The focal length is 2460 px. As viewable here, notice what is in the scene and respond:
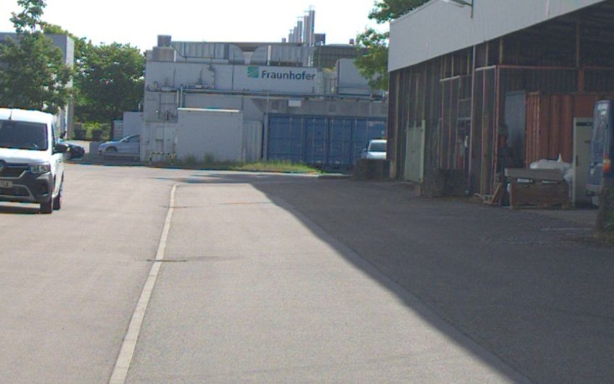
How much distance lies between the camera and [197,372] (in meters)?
15.7

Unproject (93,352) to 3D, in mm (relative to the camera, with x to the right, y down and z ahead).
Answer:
(-1456, 1091, 16753)

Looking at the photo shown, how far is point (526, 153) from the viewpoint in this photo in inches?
2434

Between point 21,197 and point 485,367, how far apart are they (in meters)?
27.0

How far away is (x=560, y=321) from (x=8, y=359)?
19.7 ft

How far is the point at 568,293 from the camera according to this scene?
23936mm

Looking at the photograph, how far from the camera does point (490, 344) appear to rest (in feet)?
59.1

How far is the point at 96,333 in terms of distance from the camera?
18093mm

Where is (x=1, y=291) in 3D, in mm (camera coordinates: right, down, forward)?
(-2738, 889, 21960)

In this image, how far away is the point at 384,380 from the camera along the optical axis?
15255mm

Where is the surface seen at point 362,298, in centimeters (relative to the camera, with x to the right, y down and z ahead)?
(51, 97, 2269)

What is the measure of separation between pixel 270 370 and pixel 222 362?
686 mm

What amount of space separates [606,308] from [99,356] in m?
6.82

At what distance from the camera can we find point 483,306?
2213 centimetres

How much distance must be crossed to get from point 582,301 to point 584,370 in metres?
6.88

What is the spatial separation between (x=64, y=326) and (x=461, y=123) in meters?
55.6

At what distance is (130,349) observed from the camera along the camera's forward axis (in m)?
17.1

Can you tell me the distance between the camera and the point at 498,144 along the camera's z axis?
62784mm
